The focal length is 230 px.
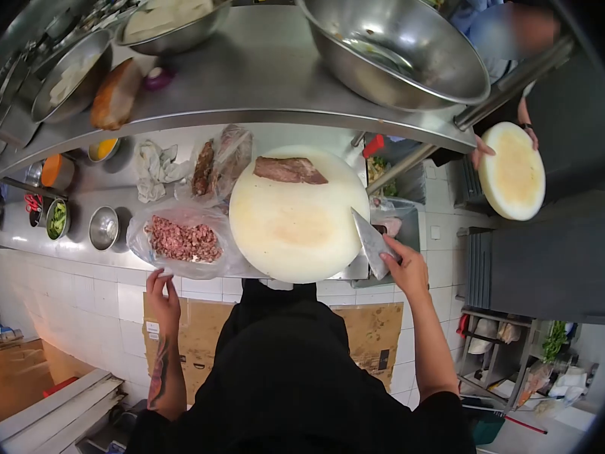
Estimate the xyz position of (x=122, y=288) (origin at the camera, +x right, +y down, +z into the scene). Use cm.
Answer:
(-125.1, 42.6, 123.5)

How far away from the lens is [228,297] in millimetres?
1391

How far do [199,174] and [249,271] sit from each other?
323 mm

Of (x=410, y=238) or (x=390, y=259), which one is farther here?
(x=410, y=238)

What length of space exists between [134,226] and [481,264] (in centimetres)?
184.9

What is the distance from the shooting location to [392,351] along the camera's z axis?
1.410 metres

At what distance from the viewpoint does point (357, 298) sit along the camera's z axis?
1.504 m

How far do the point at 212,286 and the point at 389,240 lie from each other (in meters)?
1.214

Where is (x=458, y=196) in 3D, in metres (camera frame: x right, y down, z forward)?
(1.229, -0.245, 1.532)

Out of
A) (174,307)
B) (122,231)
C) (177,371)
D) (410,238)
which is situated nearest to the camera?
(177,371)

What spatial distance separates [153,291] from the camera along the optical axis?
0.475 metres

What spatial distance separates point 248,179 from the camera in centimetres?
59.0

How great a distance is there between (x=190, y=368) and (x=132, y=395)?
630 mm

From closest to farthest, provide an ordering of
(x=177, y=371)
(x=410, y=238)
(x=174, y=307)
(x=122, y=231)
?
(x=177, y=371), (x=174, y=307), (x=122, y=231), (x=410, y=238)

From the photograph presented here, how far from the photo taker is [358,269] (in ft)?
2.724

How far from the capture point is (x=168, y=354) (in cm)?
42.0

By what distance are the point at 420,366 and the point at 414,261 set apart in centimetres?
23.5

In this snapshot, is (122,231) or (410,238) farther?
(410,238)

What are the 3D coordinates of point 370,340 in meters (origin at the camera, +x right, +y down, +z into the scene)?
(0.483, 0.779, 1.428)

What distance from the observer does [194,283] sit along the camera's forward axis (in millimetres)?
1414

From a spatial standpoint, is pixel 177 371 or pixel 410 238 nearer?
pixel 177 371

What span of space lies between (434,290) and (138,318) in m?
2.229

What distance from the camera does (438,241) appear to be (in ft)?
5.281
